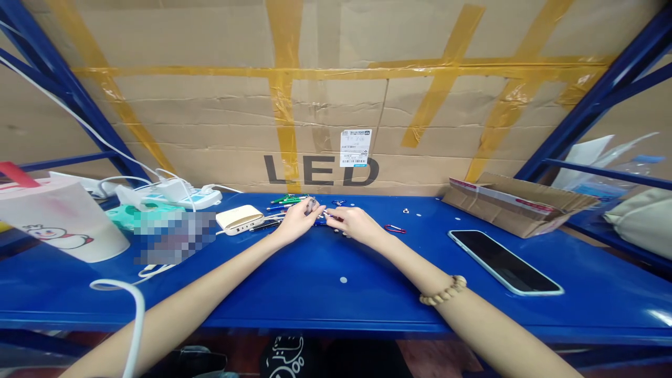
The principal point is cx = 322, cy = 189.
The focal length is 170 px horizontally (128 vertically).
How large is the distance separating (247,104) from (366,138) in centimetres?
29.8

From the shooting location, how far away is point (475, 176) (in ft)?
1.60

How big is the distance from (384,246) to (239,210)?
325 mm

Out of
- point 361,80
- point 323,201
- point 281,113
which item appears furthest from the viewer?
point 323,201

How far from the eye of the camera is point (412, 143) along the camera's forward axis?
0.42 metres

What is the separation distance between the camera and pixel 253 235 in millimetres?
370

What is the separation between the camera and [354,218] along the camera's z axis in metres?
0.28

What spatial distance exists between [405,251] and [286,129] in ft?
1.38

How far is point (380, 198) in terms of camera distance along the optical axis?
0.52 meters

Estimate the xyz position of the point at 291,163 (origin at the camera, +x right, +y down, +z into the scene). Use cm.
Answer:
(-9.0, -10.1, 48.0)

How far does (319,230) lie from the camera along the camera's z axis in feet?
1.20

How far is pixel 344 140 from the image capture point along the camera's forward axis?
424 millimetres

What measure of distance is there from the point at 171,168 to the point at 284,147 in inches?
14.12

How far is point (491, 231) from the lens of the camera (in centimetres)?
37.9

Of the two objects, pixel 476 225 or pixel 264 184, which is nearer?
pixel 476 225

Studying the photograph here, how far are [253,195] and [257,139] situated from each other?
24.5 centimetres

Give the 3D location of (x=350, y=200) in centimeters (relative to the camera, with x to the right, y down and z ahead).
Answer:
(8.6, 4.3, 50.2)

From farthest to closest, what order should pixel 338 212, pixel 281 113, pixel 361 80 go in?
pixel 281 113 → pixel 361 80 → pixel 338 212

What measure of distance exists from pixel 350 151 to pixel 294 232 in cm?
31.2

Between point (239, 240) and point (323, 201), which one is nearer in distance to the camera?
point (239, 240)

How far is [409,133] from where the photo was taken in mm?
406

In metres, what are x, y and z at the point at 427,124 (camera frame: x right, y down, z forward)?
(0.249, -0.204, 0.391)

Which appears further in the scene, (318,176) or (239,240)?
(318,176)
